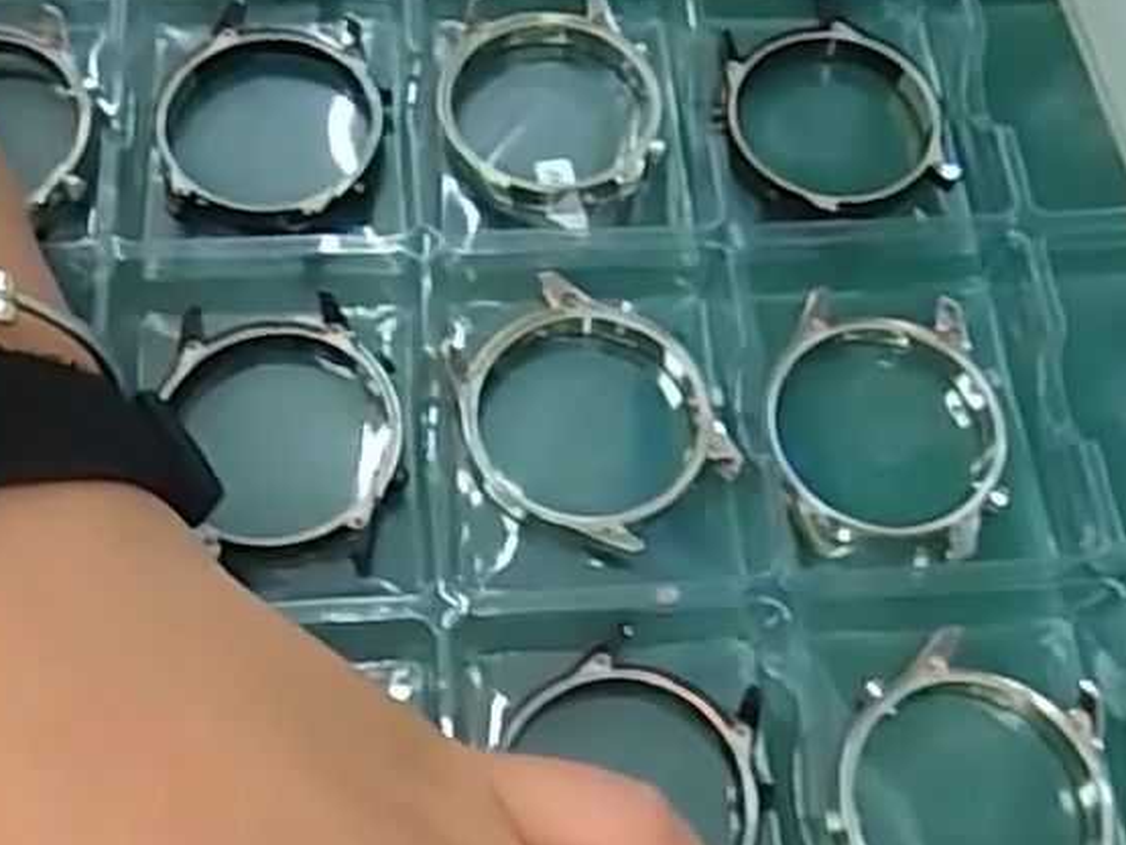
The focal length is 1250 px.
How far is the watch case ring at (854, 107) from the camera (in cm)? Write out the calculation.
Endpoints: (721, 119), (944, 119)
Physical size ~ 4.7 cm
Size in pixels = 944 - 721 = 223 px
Depth = focal length * physical size / size in pixels = 1250 * 4.7 / 223 = 26.3 cm
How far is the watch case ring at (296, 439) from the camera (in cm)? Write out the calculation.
Endpoints: (322, 296), (322, 544)
Physical size ~ 4.6 cm
Size in pixels = 544 - 296 = 248 px
Depth = focal length * physical size / size in pixels = 1250 * 4.6 / 248 = 23.2 cm
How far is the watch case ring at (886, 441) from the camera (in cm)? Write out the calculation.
Endpoints: (942, 297), (942, 556)
Physical size ~ 4.9 cm
Size in pixels = 556 - 297 = 259 px
Depth = focal length * physical size / size in pixels = 1250 * 4.9 / 259 = 23.6 cm
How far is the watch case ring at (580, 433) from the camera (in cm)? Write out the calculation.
Endpoints: (538, 278), (741, 467)
Physical size ~ 5.2 cm
Size in pixels = sqrt((741 - 538)**2 + (467 - 278)**2) = 277 px
Depth = focal length * physical size / size in pixels = 1250 * 5.2 / 277 = 23.5 cm
